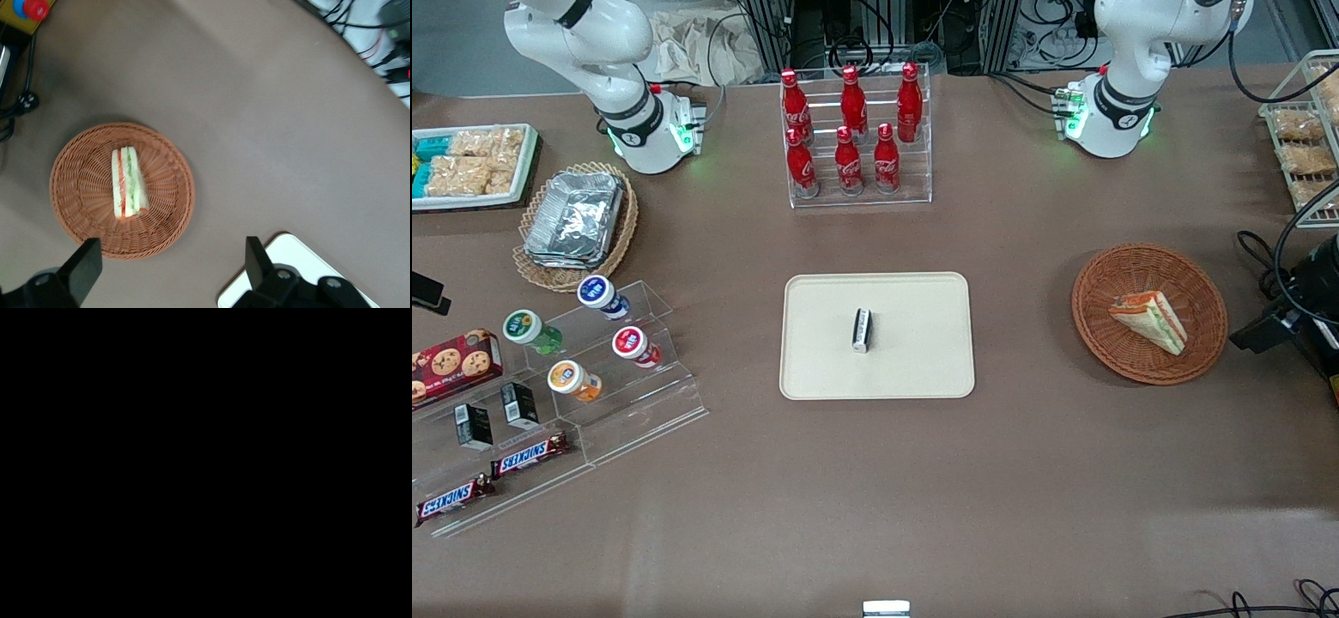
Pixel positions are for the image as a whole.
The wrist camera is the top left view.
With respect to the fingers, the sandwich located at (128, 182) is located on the left.
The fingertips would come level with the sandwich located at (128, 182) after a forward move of 29.5 centimeters.
